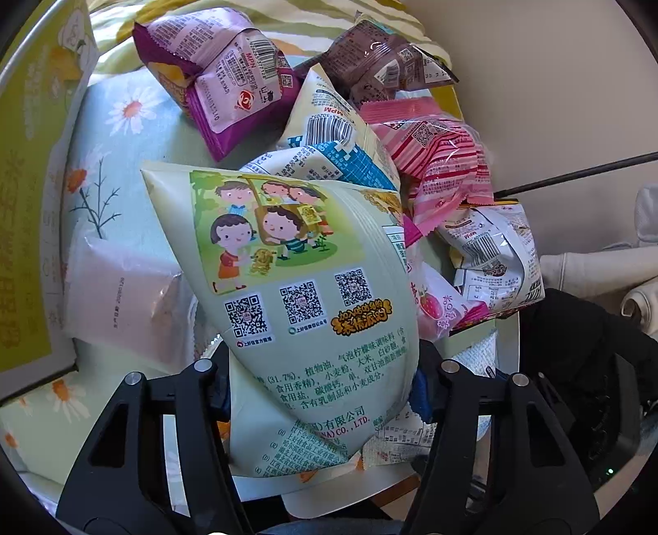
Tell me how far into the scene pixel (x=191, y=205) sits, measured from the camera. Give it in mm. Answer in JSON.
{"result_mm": 62}

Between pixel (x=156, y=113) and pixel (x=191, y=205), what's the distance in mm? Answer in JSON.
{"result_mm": 186}

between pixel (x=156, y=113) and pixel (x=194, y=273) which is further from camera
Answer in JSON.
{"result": "pixel (x=156, y=113)"}

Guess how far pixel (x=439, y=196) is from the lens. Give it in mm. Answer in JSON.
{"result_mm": 190}

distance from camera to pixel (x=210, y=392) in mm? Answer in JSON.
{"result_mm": 69}

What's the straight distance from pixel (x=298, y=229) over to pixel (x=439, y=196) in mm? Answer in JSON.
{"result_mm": 160}

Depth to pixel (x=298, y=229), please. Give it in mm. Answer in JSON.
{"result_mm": 75}

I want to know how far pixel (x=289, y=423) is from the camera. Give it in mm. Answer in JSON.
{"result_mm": 69}

